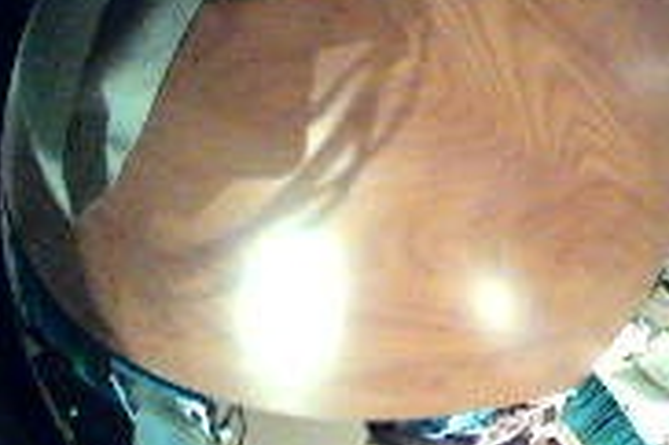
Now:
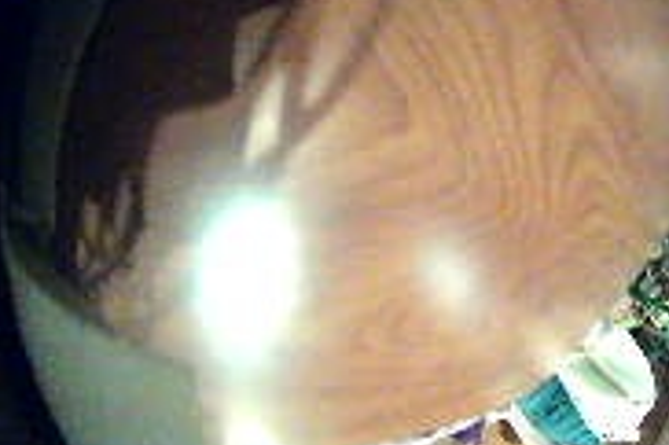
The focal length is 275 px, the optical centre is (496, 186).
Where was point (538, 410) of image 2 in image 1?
[587, 425]
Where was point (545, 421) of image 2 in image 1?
[596, 436]
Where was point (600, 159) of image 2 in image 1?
[580, 102]
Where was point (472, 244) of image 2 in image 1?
[470, 163]
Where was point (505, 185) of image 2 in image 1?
[490, 111]
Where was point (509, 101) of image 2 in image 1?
[481, 44]
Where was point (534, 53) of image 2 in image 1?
[495, 11]
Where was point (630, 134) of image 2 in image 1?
[606, 82]
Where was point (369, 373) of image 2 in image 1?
[388, 297]
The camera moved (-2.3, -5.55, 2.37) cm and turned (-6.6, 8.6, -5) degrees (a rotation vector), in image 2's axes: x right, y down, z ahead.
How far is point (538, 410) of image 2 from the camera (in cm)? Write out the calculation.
Same point in image 1: (587, 425)
Lens distortion: too large to triangulate
Estimated depth ≈ 68.7 cm
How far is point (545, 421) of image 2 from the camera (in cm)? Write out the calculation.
Same point in image 1: (596, 436)
Lens distortion: too large to triangulate
Estimated depth ≈ 67.5 cm
